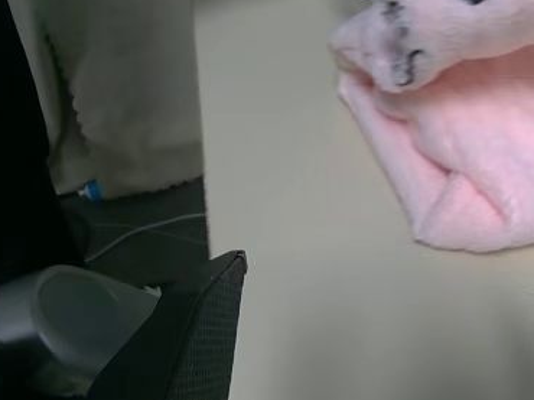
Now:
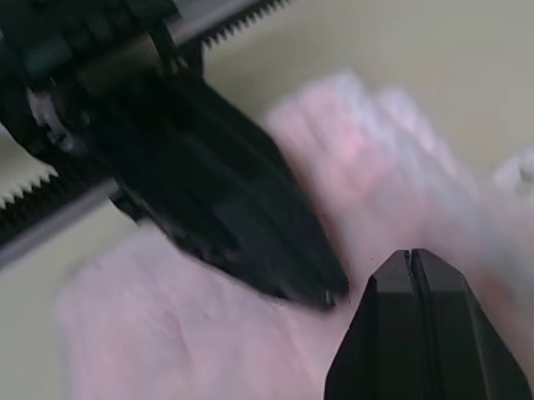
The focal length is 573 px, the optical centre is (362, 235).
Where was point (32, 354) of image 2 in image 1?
[291, 110]
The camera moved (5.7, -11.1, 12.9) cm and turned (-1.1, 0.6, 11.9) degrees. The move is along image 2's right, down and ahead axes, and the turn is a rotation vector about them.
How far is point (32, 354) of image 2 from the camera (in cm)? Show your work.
In image 1: (291, 110)
Lens distortion: small
Without the rotation = (291, 110) rotated by (1.1, -0.6, -11.9) degrees = (259, 116)
Disparity in y = 116 - 354 = -238 px
Pixels from centre = 116 - 235 = -119 px
Depth = (focal length · move down - pixels from centre · move ahead) / disparity = (573 · (-11.1) - (-119) · 12.9) / (-238) = (-6360.3 - (-1535.1)) / (-238) = -4825.2 / (-238) = 20.3 cm
